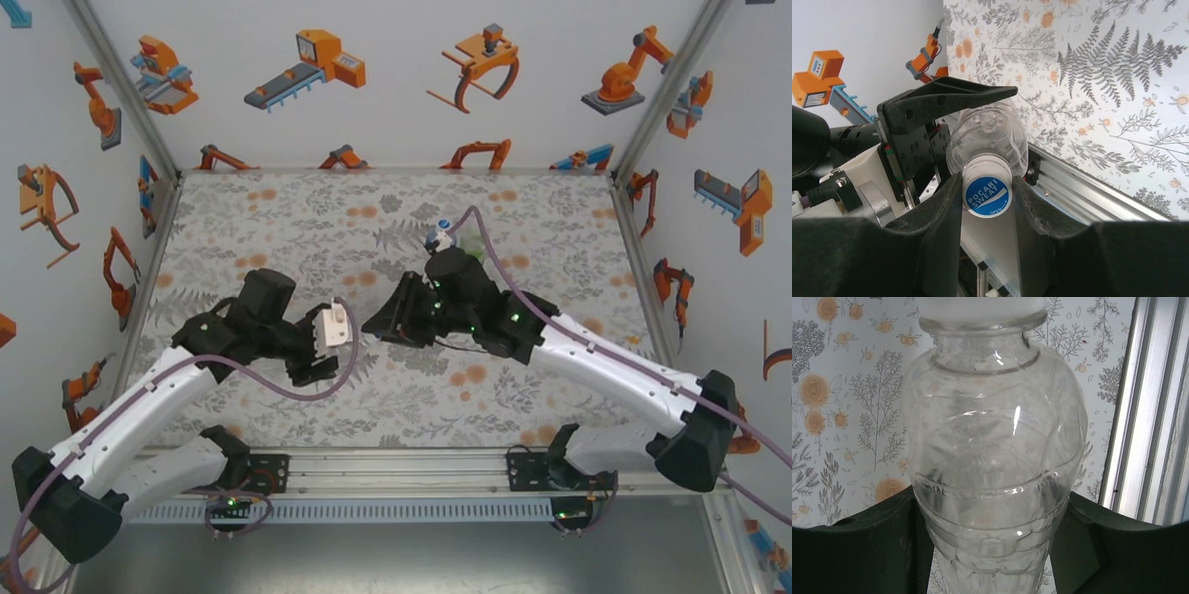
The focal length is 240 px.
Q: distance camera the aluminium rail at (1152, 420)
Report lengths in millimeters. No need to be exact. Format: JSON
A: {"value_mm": 274}
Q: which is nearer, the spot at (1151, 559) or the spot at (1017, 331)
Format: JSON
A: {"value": "spot at (1151, 559)"}
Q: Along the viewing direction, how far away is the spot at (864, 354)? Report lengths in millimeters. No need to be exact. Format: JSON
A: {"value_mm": 307}
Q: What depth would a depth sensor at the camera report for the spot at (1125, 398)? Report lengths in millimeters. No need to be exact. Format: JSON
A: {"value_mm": 276}
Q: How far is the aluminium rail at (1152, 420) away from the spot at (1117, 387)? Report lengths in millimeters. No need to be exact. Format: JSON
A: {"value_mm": 55}
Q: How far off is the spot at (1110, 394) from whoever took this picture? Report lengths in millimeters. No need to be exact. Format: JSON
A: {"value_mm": 277}
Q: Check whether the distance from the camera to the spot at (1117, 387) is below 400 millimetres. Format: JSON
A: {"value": true}
